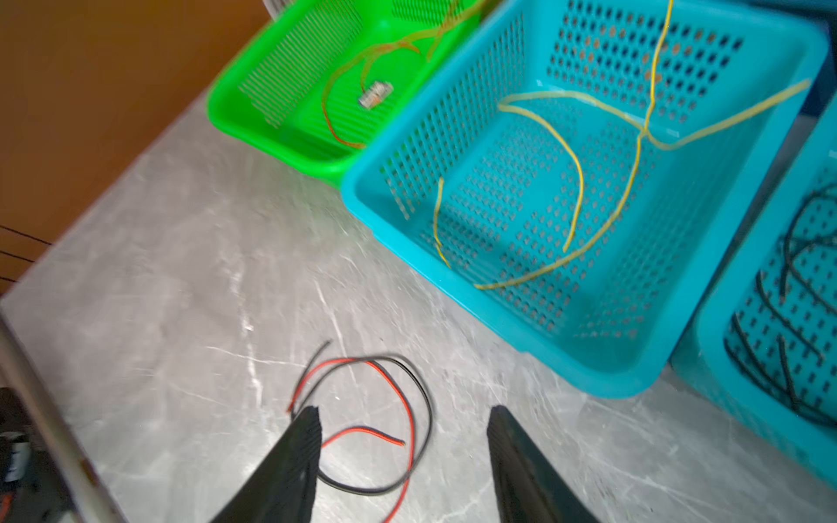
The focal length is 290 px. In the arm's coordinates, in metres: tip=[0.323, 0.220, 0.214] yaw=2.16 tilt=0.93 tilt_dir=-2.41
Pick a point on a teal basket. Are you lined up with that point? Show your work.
Teal basket: at (597, 318)
Where the gripper would land if it went straight down: (450, 414)
Error right in the picture: about 0.132 m
Error up in the picture: about 0.070 m
Picture right, in the arm's axes = (cos(yaw), sin(yaw)) = (cos(2.16), sin(2.16)) = (-0.556, 0.831)
Picture up, in the arm's axes = (-sin(yaw), cos(yaw)) = (-0.831, -0.556)
Move = error right * picture right + error up * picture up = 0.132 * (-0.556, 0.831) + 0.070 * (-0.831, -0.556) = (-0.132, 0.071) m
Goal = tip + move = (0.323, 0.220) + (-0.132, 0.071) = (0.191, 0.291) m
Distance to move = sqrt((-0.132)^2 + 0.071^2) = 0.150 m
Lined up (within 0.02 m)? 0.150 >= 0.02, so no
